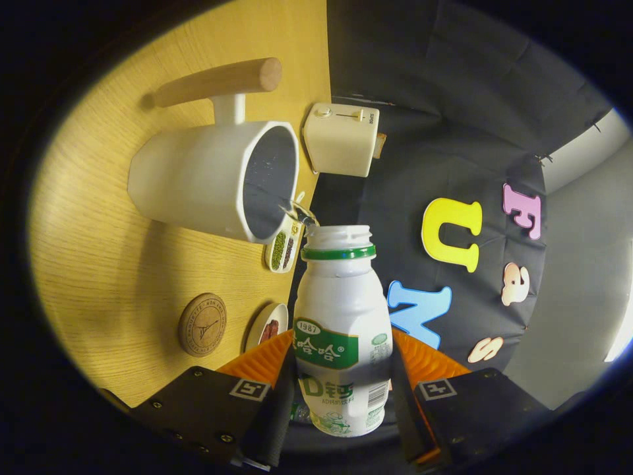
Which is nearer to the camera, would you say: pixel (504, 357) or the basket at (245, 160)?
I can't spot any basket.

Can you tell me which is farther away, pixel (457, 284) or the uncapped bottle at (341, 329)?
Pixel (457, 284) is the more distant one.

Please tell me the depth of pixel (289, 122) as seen from the camera.
354mm from the camera.

How far would I have to move to get from pixel (382, 348) to pixel (409, 342) in a straight line?
Just about 25mm.

